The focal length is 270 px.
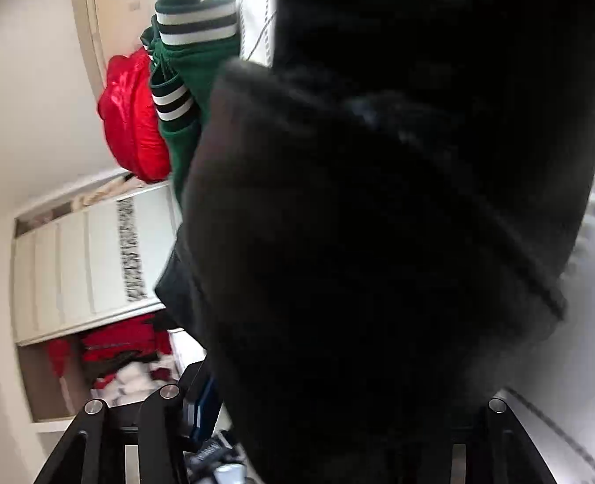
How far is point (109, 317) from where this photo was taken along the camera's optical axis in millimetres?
1491

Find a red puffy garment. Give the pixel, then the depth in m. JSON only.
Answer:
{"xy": [133, 119], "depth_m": 0.780}

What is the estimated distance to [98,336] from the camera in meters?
1.565

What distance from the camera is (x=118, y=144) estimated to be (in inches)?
34.31

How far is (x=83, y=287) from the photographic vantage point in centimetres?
152.2

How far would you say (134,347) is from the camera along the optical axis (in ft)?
5.221

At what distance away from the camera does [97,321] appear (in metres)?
1.466

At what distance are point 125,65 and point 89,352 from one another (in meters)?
2.016

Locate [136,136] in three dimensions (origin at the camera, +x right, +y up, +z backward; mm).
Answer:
(-600, 413, -840)

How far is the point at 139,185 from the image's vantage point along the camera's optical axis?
5.708 ft

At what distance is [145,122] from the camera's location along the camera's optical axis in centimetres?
82.3

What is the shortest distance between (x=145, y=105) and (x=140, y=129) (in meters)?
0.101

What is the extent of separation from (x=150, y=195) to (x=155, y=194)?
40mm

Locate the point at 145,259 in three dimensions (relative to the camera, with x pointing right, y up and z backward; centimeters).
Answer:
(-103.5, -10.2, -163.4)
